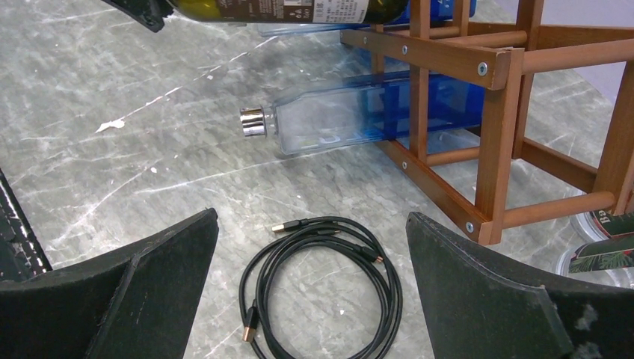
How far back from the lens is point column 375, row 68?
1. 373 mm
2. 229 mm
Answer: 1
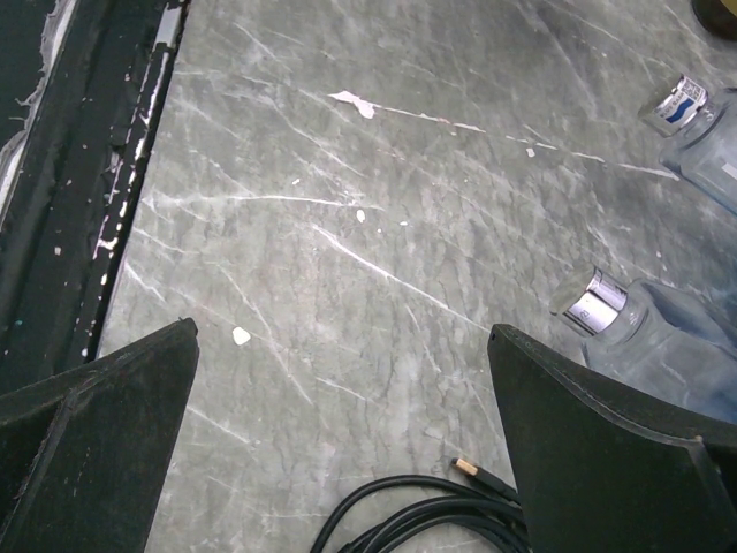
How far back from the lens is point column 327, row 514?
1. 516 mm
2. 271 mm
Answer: 2
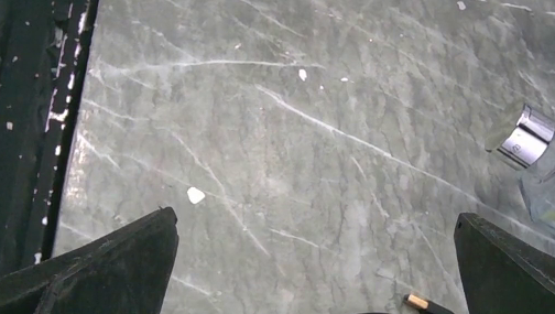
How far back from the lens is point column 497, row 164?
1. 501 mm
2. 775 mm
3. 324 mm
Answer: 3
